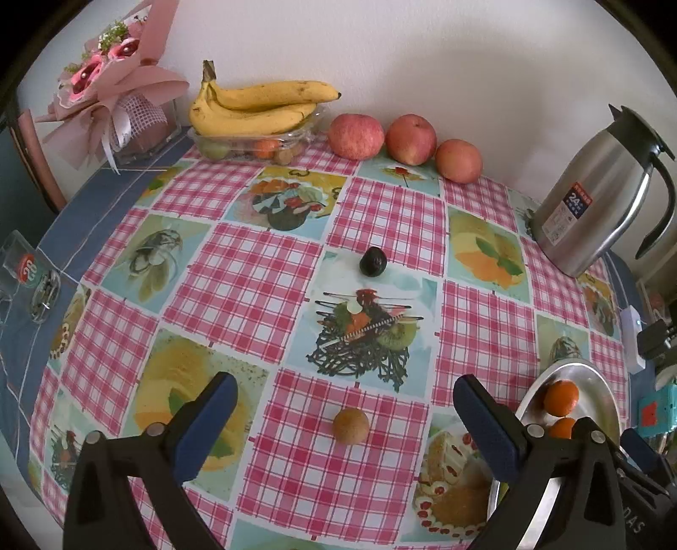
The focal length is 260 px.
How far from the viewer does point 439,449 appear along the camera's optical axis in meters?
0.171

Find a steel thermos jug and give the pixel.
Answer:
[601,191]

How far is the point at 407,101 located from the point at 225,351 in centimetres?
40.8

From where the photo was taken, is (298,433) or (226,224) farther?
(226,224)

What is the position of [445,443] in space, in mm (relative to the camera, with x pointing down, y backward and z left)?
(117, -173, -82)

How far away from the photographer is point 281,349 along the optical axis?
201mm

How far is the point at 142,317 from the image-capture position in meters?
0.196

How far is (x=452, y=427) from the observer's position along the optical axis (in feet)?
0.591

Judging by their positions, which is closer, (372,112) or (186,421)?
(186,421)

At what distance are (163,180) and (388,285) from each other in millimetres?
356

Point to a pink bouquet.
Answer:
(110,85)

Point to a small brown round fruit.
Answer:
(350, 426)

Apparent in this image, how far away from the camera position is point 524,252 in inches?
11.09

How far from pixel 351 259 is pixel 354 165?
0.554ft

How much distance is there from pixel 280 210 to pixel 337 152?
0.136m

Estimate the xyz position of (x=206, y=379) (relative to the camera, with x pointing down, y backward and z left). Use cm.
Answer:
(6.6, -18.0, 11.0)

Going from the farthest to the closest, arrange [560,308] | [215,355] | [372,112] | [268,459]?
[372,112] > [560,308] > [215,355] > [268,459]

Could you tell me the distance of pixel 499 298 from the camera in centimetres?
24.3

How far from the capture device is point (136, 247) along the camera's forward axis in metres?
0.233

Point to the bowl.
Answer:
(550, 381)

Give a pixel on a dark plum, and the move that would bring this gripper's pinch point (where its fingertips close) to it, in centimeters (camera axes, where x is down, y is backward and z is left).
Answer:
(372, 261), offset (-6.6, -9.5, -2.6)

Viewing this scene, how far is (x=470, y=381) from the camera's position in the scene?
96 mm
